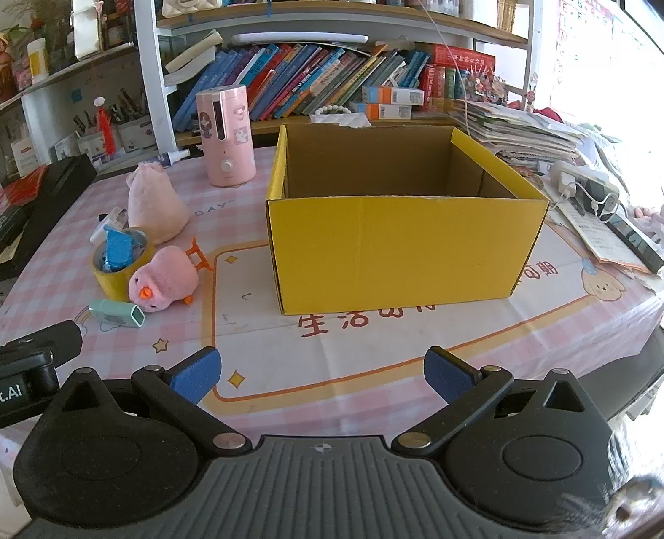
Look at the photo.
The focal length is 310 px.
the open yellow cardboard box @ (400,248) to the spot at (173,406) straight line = 217 millimetres.
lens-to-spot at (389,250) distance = 255 millimetres.
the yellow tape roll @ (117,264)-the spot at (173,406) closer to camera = The spot at (173,406).
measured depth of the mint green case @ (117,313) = 254 millimetres.
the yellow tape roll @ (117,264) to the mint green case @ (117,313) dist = 53 millimetres.
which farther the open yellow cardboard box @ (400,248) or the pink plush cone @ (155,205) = The pink plush cone.
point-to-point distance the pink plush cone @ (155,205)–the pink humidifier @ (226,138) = 169 millimetres.
